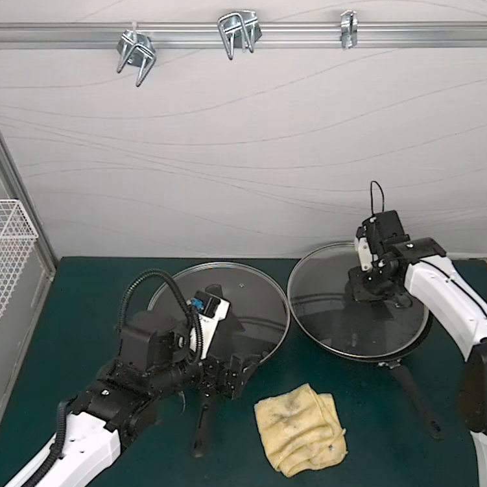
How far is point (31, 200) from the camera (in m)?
1.107
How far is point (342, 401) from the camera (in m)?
0.970
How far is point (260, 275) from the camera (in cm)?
110.4
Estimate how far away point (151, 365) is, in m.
0.598
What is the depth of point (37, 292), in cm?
120.9
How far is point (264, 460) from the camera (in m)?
0.895
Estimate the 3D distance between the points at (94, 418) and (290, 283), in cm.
59.8
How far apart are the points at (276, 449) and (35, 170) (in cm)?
79.0
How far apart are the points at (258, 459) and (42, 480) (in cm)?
49.6
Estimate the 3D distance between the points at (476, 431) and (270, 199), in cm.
71.9
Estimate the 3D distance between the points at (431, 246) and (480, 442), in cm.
29.5
